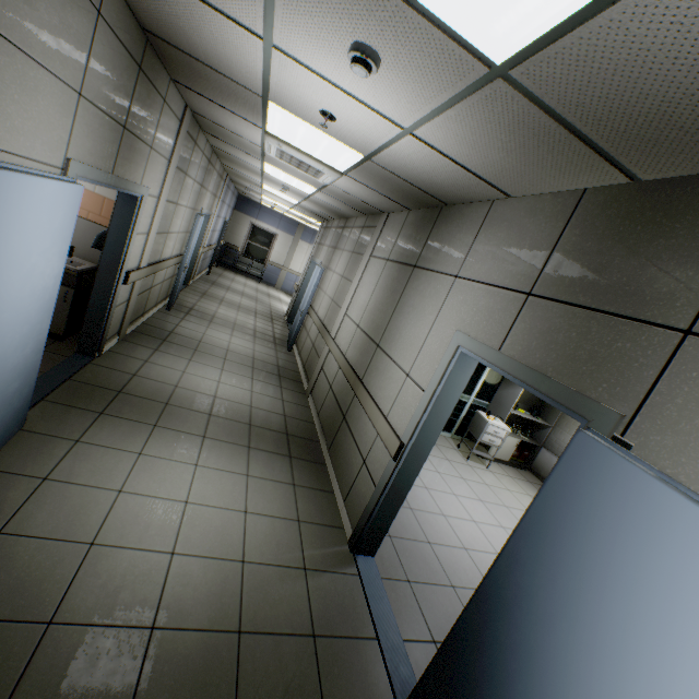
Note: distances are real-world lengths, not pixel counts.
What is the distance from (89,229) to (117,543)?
4055 mm

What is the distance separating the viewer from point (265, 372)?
6324mm

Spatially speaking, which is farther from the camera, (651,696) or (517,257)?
(517,257)

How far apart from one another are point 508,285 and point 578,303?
60cm

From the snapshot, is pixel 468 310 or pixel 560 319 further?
pixel 468 310

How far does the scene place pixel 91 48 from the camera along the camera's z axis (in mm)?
2223

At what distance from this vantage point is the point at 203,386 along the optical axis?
193 inches

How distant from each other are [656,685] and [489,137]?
2455mm

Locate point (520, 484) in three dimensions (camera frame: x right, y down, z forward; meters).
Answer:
(3.15, 2.49, 6.45)

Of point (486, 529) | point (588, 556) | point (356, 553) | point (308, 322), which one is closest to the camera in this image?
point (588, 556)

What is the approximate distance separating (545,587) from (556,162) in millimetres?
2152

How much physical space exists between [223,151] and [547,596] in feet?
24.7

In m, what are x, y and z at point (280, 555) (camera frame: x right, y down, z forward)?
(-0.56, 1.66, 2.81)

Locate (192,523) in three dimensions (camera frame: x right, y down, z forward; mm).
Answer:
(-1233, 1371, 2750)

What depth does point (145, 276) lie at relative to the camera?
5.15 m

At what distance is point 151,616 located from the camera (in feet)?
6.72

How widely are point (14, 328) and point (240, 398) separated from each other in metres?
3.00

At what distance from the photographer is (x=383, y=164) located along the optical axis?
3283 millimetres

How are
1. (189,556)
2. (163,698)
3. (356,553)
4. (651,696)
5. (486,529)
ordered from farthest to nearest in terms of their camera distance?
(486,529) > (356,553) > (189,556) > (163,698) > (651,696)

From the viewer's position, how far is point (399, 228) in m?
4.79

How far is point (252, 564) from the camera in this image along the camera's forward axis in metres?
2.64

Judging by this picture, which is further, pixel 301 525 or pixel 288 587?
pixel 301 525

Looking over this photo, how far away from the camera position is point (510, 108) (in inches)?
66.8
